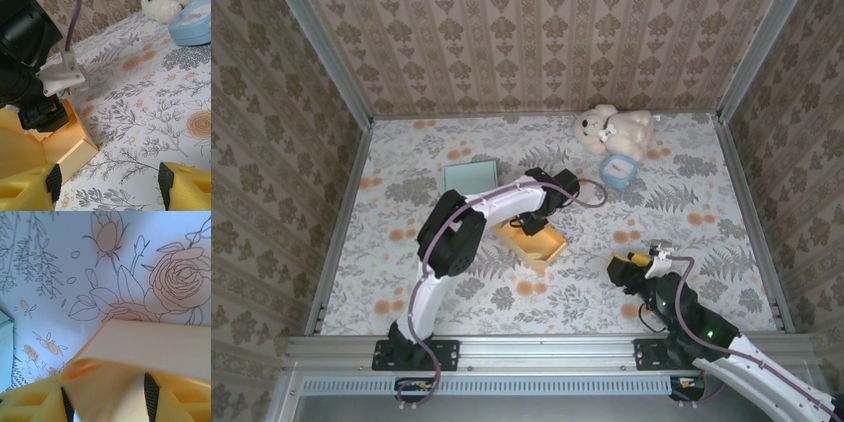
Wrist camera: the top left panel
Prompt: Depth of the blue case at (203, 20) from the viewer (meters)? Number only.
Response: 0.252

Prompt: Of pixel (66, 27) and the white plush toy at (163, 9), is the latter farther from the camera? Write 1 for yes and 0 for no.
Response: 0

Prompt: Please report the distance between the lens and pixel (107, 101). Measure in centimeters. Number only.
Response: 34.3

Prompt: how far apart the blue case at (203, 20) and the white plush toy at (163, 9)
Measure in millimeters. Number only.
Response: 146

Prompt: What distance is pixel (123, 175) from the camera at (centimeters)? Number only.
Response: 22.3

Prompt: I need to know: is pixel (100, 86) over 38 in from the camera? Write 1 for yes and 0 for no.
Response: 0

